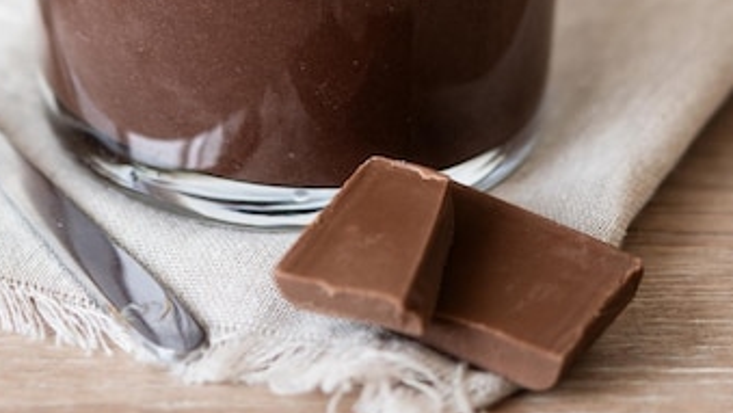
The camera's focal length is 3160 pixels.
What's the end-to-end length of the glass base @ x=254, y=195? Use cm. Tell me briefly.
It comes to about 6.1 cm.
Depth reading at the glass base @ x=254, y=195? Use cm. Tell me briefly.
44.0 cm or so.
